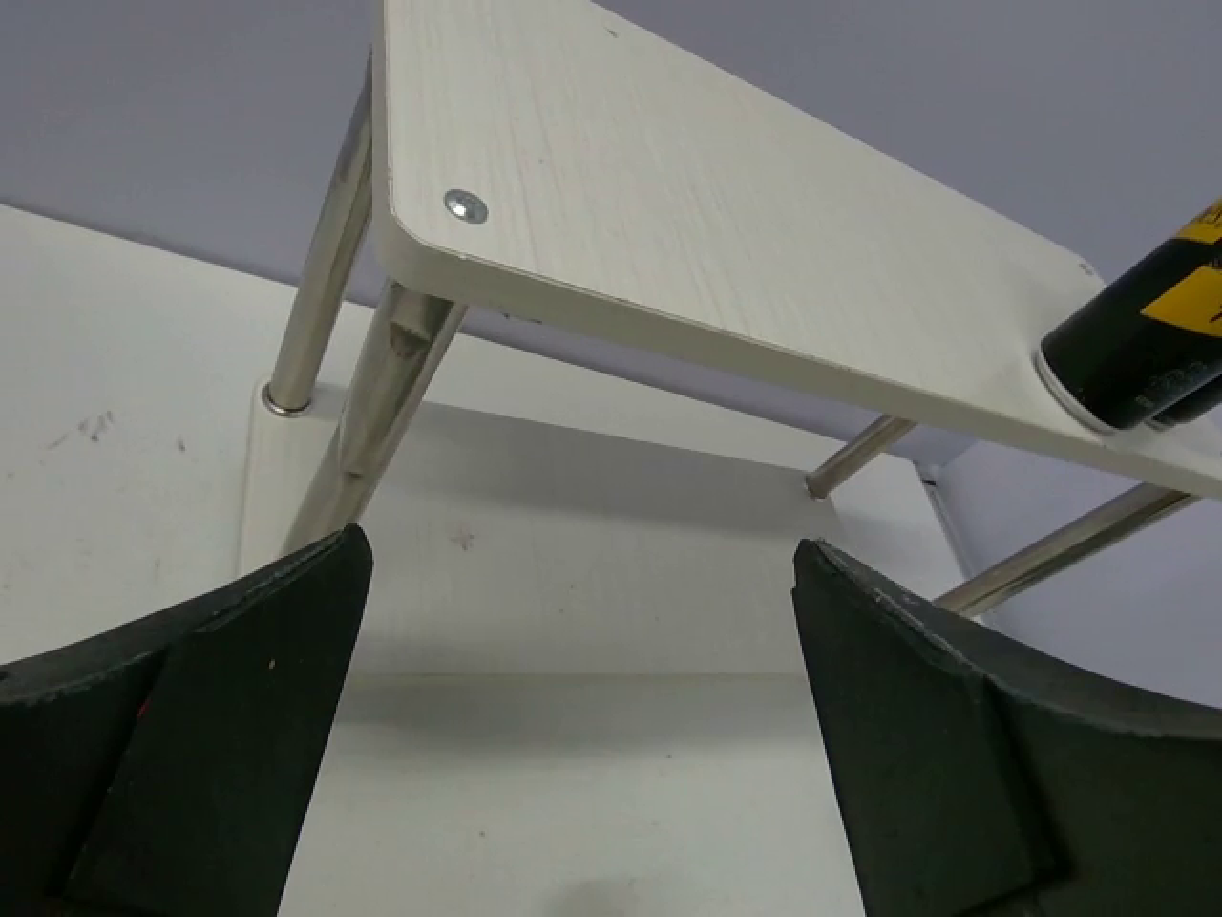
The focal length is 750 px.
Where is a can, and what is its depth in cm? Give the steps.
Pixel: (1142, 344)
Endpoints: (1121, 278), (1203, 383)
Apparent size = sqrt((1203 - 1121)**2 + (383 - 278)**2) = 133 px
Actual size ~ 5.5 cm
Depth = focal length * actual size / apparent size = 750 * 5.5 / 133 = 31.0 cm
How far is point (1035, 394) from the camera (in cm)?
32.8
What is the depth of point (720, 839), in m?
0.521
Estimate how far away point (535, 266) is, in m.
0.198
